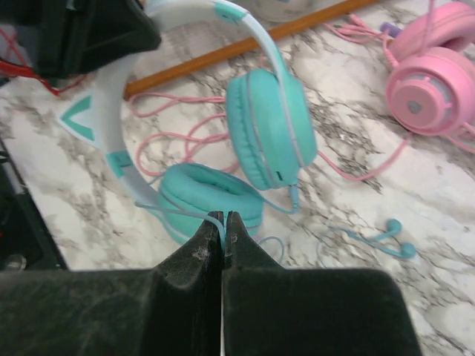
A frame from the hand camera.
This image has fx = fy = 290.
**Scanning this photo from top to bottom, which do you reach first, the ear cup at (197, 188) or the cat-ear headphones at (431, 84)?**
the cat-ear headphones

**In a top-to-bottom list of what's in the photo, would the teal headphones at (269, 122) be placed after the ear cup at (197, 188)?**
no

**Suppose a hand passes sideways just in front of the lens, blocking the cat-ear headphones at (431, 84) earlier than the teal headphones at (269, 122). From which side, left or right, did it enter?**
right

**Camera's view: is leftward or rightward the way to push the cat-ear headphones at (431, 84) so it ends up touching the ear cup at (197, 188)?**
leftward

**Would an on-camera flash light the teal headphones at (269, 122) less strongly than the cat-ear headphones at (431, 84)?**
no

**If the picture were rotated 270 degrees clockwise, would the ear cup at (197, 188) appear below or above the teal headphones at (269, 122)?**
below

